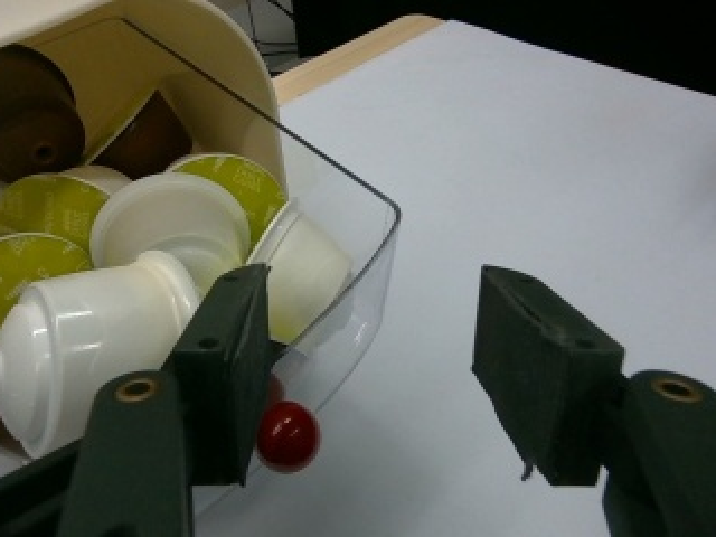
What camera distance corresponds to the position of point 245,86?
15.7 cm

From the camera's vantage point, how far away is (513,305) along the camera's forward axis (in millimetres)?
89

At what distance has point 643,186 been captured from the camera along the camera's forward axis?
1.217ft

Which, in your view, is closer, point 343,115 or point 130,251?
point 130,251

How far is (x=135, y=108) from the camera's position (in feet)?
0.595

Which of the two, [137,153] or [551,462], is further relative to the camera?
[137,153]

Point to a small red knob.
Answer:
(289, 435)

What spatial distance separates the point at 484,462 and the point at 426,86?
1.235 feet

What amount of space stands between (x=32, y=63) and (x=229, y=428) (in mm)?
168

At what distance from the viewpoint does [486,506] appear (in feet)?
0.743

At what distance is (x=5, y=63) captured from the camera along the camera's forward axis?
161mm

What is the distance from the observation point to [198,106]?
0.181 meters

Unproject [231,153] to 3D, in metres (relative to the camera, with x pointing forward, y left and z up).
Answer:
(0.185, 0.049, 0.044)

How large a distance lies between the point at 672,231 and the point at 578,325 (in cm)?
31.6

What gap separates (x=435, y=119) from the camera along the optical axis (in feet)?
1.475

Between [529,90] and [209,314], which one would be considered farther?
[529,90]

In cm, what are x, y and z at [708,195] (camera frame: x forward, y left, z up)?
(36.1, -25.3, 5.3)

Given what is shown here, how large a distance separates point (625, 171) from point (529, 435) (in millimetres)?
365
